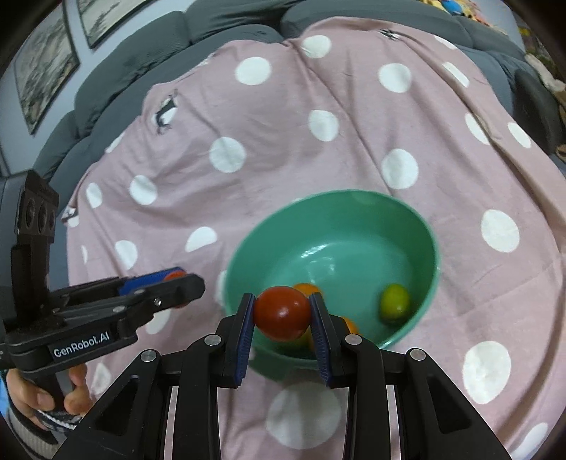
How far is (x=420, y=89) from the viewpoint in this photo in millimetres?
255

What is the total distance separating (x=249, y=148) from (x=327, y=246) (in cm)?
23.6

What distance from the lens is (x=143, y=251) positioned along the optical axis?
0.412m

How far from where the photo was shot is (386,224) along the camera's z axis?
236 millimetres

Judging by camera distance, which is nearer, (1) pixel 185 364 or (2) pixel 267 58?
(1) pixel 185 364

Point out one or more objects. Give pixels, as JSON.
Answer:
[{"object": "orange fruit", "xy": [350, 325]}]

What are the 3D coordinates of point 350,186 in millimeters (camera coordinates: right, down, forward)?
(124, -101, 370)

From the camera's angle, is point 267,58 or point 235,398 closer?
point 235,398

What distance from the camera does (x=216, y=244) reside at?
376 mm

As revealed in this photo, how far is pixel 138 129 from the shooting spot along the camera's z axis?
0.360 metres

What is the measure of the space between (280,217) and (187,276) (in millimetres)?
158

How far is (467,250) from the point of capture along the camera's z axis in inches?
8.11

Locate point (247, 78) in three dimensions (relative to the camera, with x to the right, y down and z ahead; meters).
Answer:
(-0.064, -0.305, 0.317)

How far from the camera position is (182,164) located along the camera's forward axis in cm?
37.4

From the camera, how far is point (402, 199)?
11.79 inches

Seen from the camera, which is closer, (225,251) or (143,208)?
(225,251)

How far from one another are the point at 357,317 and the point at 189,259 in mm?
311

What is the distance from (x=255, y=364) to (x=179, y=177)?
0.375 metres
